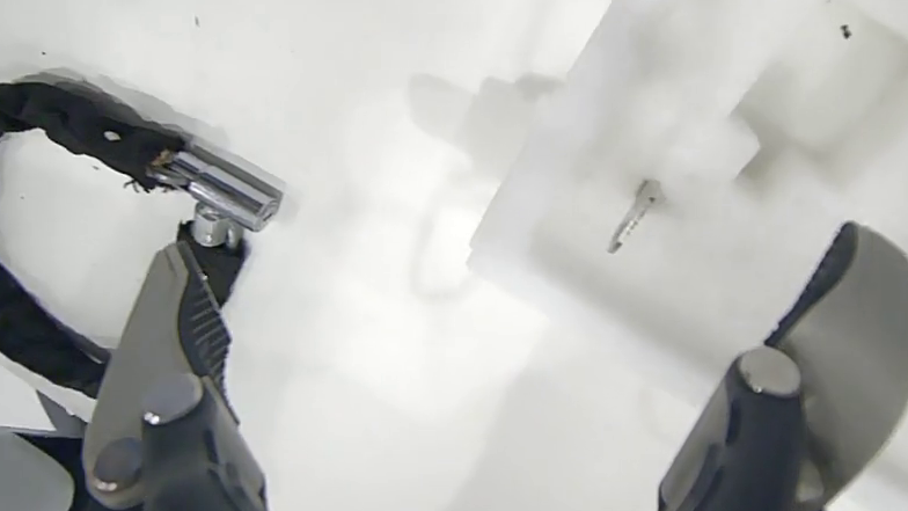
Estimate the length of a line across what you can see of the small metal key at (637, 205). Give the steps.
Physical size ≈ 2.3 cm
Endpoints: (611, 235), (659, 183)
Size in the image = √((659 − 611)² + (235 − 183)²) = 71 px
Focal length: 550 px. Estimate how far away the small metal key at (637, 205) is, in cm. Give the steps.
Depth = focal length × physical size ÷ size in the image = 550 × 2.3 ÷ 71 = 17.8 cm
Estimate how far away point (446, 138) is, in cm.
22.3
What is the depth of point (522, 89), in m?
0.207
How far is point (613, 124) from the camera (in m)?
0.165
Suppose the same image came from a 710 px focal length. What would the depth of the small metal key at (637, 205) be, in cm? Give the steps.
Depth = focal length × physical size ÷ size in the image = 710 × 2.3 ÷ 71 = 23.0 cm
